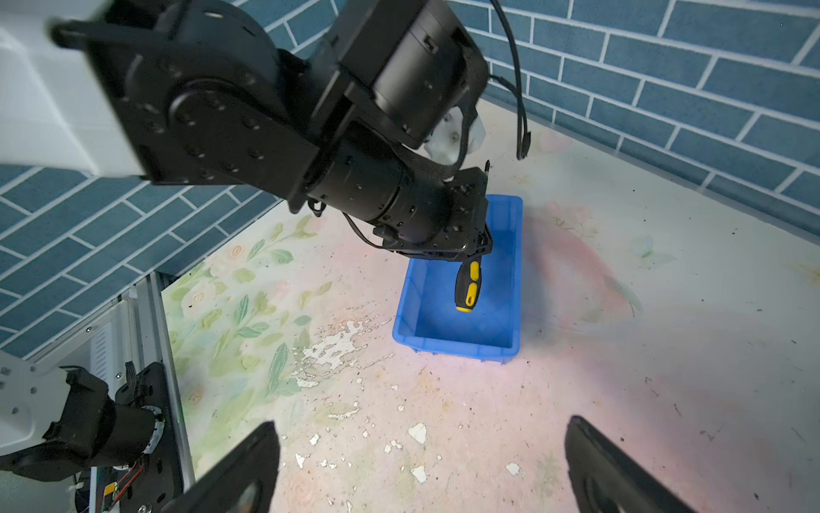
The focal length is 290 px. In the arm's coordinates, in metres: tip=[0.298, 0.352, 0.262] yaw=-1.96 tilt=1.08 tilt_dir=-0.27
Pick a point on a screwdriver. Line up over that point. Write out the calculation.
Screwdriver: at (468, 278)
Spot straight below the gripper: (466, 458)
Gap right in the picture ≈ 0.025 m
Gap up in the picture ≈ 0.161 m
Picture right, in the arm's axes = (cos(yaw), sin(yaw)) = (cos(-1.96), sin(-1.96)) = (-0.379, -0.925)
Picture up, in the arm's axes = (-sin(yaw), cos(yaw)) = (0.925, -0.379)
Move = gap right · picture right + gap up · picture up = 0.025 · (-0.379, -0.925) + 0.161 · (0.925, -0.379) = (0.139, -0.084) m
Target = tip + move = (0.298, 0.352) + (0.139, -0.084) = (0.437, 0.268) m
Length of the move = √(0.139² + (-0.084)²) = 0.162 m
Lined up before moving (within 0.02 m)? 0.162 ≥ 0.02, so no
